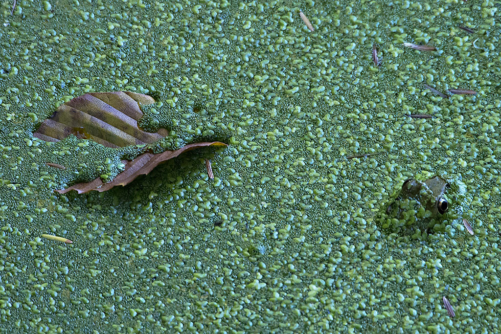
For the small yellow twig at (57, 238), the width is 0.002 m.
From one end to the other, the brown pine needle at (362, 155) is roughly 0.016 m.
End to end, the small yellow twig at (57, 238) spans about 0.013 m.
The length of the thin brown stick at (420, 47) is about 0.015 m.
Side to side, the width of the thin brown stick at (420, 47) is about 0.002 m.
In camera coordinates, the small yellow twig at (57, 238) has a depth of 0.293 m.
